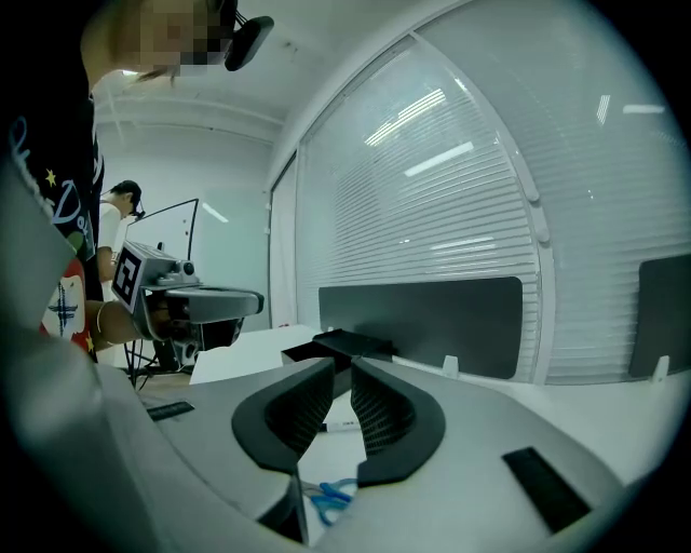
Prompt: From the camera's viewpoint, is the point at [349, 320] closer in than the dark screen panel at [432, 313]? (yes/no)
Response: No.

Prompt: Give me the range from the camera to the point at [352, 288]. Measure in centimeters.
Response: 63.9 centimeters, roughly.

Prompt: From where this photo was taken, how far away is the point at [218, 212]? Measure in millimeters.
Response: Its depth is about 1626 millimeters.

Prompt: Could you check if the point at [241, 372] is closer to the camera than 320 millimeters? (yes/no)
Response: No.

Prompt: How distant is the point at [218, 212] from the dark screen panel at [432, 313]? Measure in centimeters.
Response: Around 233.4 centimeters, point to point.

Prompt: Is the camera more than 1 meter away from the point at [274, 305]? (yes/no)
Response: Yes.

